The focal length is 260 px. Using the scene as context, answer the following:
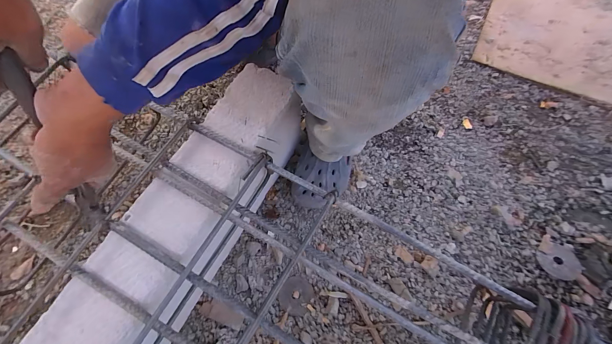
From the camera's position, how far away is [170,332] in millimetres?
293

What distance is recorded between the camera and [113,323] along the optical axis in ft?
0.995

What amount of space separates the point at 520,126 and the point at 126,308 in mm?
796

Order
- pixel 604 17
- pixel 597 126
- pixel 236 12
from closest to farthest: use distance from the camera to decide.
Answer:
pixel 236 12 < pixel 597 126 < pixel 604 17

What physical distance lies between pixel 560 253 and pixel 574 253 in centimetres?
2.8

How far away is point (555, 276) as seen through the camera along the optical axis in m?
0.509

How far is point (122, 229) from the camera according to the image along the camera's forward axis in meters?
0.327

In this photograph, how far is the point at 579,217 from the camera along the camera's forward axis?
54.7 cm

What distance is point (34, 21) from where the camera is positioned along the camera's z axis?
227 mm

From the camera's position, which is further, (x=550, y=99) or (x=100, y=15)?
(x=550, y=99)

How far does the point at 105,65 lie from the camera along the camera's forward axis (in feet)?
0.754

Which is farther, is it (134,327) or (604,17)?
(604,17)

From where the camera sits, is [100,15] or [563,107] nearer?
[100,15]

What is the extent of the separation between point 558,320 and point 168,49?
477 mm

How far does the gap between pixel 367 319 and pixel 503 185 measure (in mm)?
405

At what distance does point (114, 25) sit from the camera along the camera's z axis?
230mm

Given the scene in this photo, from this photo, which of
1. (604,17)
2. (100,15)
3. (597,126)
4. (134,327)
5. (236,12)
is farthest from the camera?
(604,17)

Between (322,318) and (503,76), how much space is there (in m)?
0.685

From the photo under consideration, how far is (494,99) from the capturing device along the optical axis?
0.618m

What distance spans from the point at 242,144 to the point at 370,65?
0.850 ft

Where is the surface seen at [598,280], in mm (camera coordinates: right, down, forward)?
(557, 206, 504)

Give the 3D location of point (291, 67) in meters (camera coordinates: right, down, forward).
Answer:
(-0.011, -0.079, 0.200)

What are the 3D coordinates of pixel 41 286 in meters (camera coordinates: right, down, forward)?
(-0.503, 0.217, 0.504)
